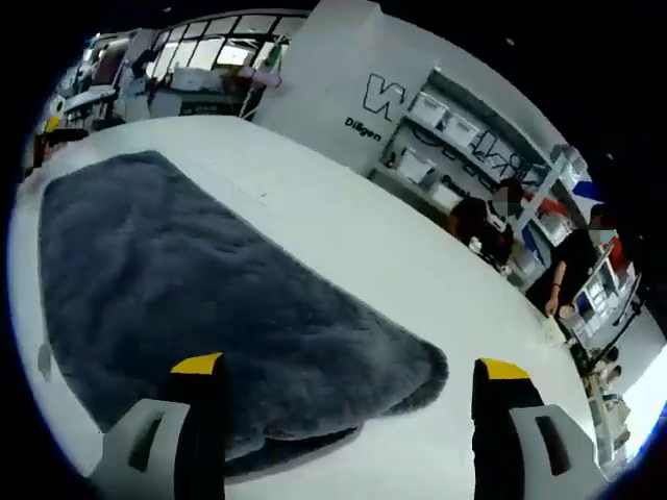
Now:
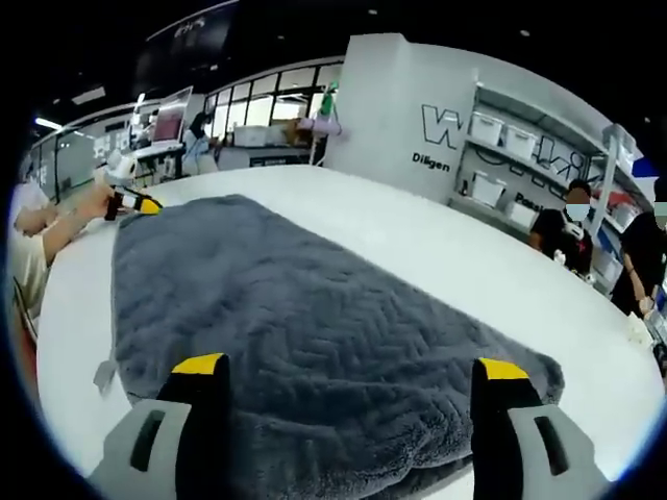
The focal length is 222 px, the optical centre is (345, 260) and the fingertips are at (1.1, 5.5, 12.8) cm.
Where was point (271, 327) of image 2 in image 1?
[164, 298]
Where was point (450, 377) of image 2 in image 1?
[316, 355]
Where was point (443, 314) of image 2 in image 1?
[322, 292]
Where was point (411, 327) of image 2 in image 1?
[287, 304]
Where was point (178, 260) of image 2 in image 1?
[91, 228]
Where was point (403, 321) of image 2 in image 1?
[282, 297]
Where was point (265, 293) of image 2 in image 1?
[161, 263]
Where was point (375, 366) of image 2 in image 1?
[251, 341]
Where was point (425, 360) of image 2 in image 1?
[296, 338]
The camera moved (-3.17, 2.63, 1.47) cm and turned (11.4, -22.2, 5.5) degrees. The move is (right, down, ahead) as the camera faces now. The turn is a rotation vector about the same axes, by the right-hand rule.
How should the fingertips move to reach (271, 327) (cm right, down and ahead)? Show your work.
In image 1: (164, 298)
Lens distortion: too large to triangulate
Depth by eye ~ 17.6 cm
Right of the camera ~ -6.3 cm
Down from the camera ~ 5.7 cm
Offset = (right, down, depth) - fingertips = (-6.3, 5.7, 17.6) - (1.1, 5.5, 12.8) = (-7.4, 0.2, 4.8) cm
Is that point where the fingertips would close? no
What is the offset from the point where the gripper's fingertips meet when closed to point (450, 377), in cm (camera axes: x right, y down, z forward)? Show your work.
In image 1: (316, 355)
Lens distortion: too large to triangulate
Depth by eye ~ 16.1 cm
Right of the camera ~ 9.4 cm
Down from the camera ~ 10.5 cm
Offset = (right, down, depth) - fingertips = (9.4, 10.5, 16.1) - (1.1, 5.5, 12.8) = (8.3, 5.0, 3.3) cm
Is that point where the fingertips would close? no
